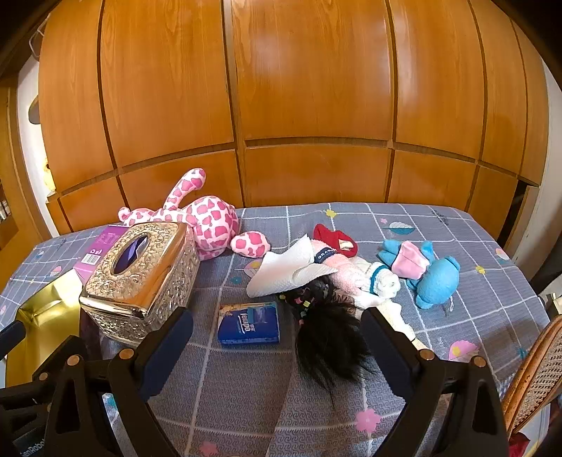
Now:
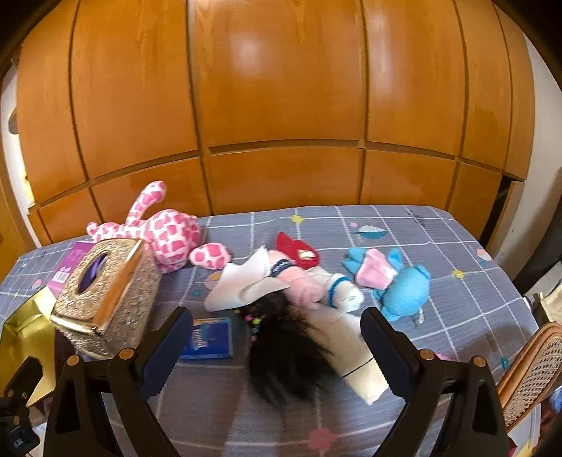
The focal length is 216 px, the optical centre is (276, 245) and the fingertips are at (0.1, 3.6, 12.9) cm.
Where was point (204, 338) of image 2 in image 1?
[251, 322]
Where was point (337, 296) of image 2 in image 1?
[378, 282]
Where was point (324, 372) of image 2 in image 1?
[369, 354]
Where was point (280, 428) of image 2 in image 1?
[329, 411]
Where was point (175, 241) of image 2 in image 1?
[218, 226]
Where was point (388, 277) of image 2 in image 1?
[422, 267]
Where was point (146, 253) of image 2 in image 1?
[189, 237]
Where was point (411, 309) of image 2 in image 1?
[443, 297]
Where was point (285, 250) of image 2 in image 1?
[325, 240]
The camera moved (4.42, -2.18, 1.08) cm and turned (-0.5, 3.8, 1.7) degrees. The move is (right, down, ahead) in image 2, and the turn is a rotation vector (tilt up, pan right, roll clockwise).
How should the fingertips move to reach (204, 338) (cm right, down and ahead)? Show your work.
Match in image 1: (251, 322)
Lens distortion: too large to triangulate
Depth ~ 23.5 cm
Right of the camera ~ -8.7 cm
Down from the camera ~ 11.3 cm
Offset = (right, down, depth) - fingertips = (-8.7, 11.3, 23.5) - (0.1, 3.6, 12.9) = (-8.8, 7.7, 10.6) cm
Would closing now pinch that exact spot? no
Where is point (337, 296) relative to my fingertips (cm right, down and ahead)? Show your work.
Match in image 1: (378, 282)
Lens distortion: too large to triangulate
Depth ~ 27.0 cm
Right of the camera ~ 7.9 cm
Down from the camera ~ 6.7 cm
Offset = (right, down, depth) - fingertips = (7.9, 6.7, 27.0) - (0.1, 3.6, 12.9) = (7.8, 3.1, 14.1) cm
Would closing now pinch that exact spot? no
